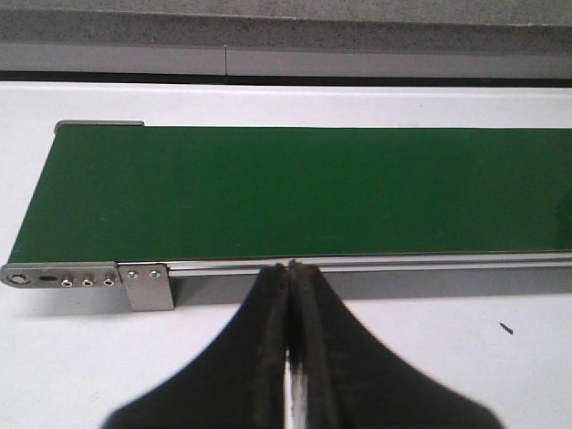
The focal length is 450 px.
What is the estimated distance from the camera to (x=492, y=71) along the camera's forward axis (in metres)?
0.596

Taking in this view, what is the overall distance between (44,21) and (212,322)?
385mm

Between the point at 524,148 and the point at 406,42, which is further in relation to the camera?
the point at 406,42

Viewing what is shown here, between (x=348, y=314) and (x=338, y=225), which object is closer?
(x=348, y=314)

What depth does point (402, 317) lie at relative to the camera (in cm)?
39.3

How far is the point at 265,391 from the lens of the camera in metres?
0.067

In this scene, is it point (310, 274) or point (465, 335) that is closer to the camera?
point (310, 274)

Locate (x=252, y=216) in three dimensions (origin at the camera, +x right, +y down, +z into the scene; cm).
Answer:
(-2.7, 0.2, 36.0)

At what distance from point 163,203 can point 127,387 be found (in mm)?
139

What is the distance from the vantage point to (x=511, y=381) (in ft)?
1.194

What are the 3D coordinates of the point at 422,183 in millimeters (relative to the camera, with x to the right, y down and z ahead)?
(121, -27, 395)

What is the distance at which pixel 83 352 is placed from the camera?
1.155 feet

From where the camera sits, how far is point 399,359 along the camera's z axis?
0.240ft

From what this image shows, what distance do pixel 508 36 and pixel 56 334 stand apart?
585 mm

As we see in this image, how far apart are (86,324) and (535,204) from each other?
1.269 feet

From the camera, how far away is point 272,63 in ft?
1.849

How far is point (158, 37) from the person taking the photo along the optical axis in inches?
20.41

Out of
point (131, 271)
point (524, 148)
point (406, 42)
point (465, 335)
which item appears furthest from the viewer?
point (406, 42)

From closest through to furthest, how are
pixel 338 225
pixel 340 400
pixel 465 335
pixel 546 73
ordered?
1. pixel 340 400
2. pixel 338 225
3. pixel 465 335
4. pixel 546 73

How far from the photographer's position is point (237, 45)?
0.536 metres

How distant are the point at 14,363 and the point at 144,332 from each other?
0.094m

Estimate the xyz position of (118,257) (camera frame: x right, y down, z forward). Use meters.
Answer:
(-0.121, 0.031, 0.326)

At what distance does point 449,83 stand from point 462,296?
1.071ft
